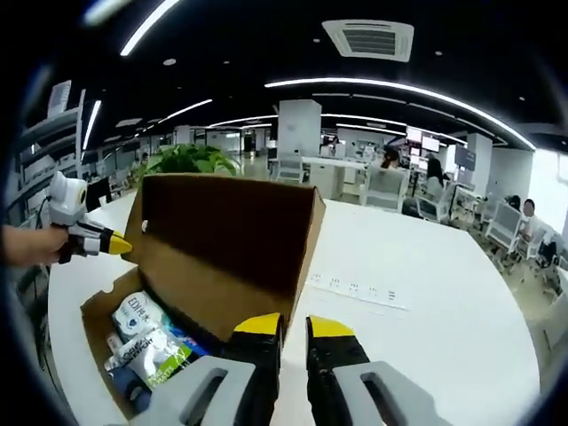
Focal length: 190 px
Can you tell if pixel [342, 378] is more than 3 cm away from the camera?
Yes
Let me know the depth of pixel [323, 361].
Around 6.1 cm
distance from camera to pixel [270, 81]?
Around 319.8 cm
How far back from the lens is pixel [385, 277]?
Around 38.9 cm
How far is pixel [360, 200] from me, looking through this camera?
Around 216.9 cm
At what distance from the camera does pixel [428, 122] appear?
Around 426.6 cm
How far do you reckon pixel [323, 361] is from pixel [270, 81]?
Around 458.6 cm
Could you work out the distance between pixel [197, 333] and pixel [342, 378]?
Around 22.1 cm
